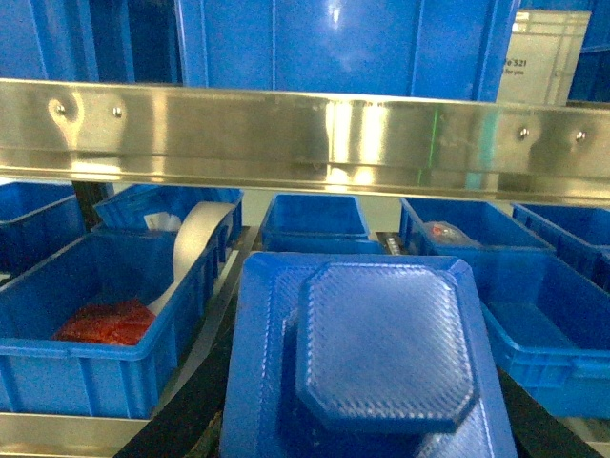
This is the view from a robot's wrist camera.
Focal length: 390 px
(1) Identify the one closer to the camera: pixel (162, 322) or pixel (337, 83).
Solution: Pixel (337, 83).
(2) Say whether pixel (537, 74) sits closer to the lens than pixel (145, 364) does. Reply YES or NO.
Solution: NO.
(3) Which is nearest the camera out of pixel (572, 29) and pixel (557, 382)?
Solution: Pixel (557, 382).
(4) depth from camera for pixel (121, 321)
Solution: Approx. 33.9 inches.
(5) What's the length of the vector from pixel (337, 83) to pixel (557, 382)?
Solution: Approx. 25.5 inches.
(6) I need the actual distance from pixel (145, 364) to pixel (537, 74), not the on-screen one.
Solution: Approx. 44.0 inches.
